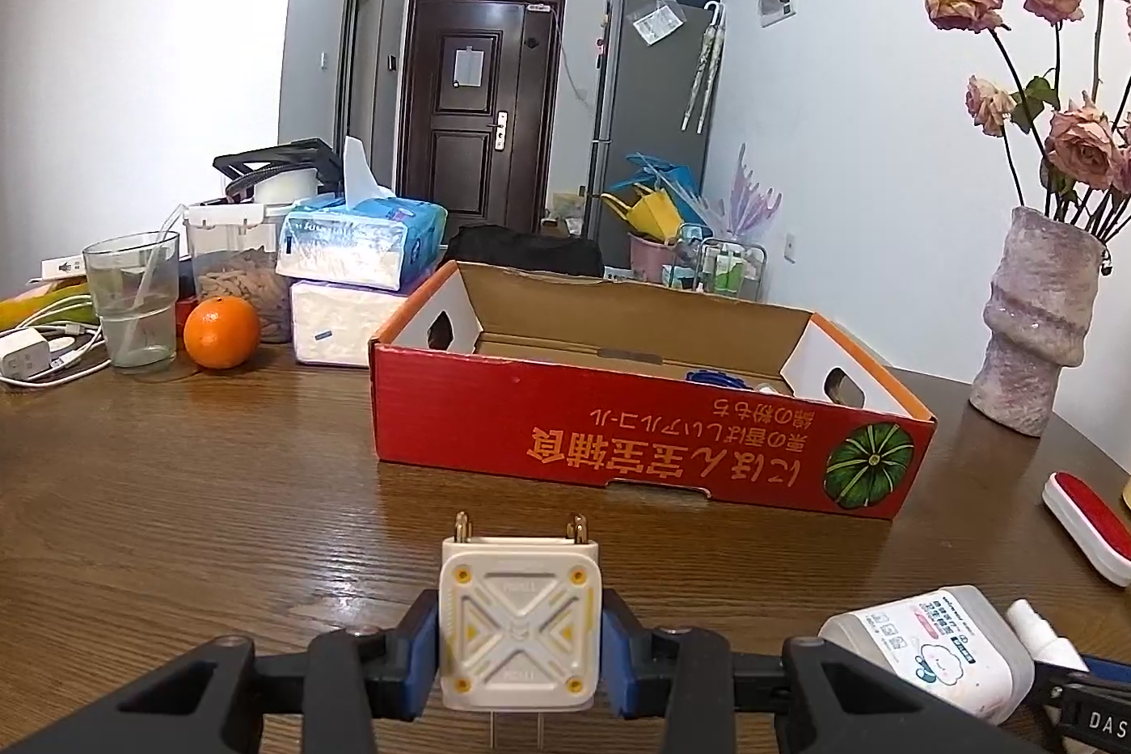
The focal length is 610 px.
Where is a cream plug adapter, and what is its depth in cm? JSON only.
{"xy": [521, 628], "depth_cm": 12.4}
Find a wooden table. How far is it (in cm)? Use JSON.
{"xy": [161, 523], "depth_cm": 27.0}
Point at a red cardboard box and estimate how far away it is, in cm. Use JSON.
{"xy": [605, 442], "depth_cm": 32.1}
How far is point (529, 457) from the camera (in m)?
0.330
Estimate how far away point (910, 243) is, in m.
1.097
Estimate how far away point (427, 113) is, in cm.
410.4
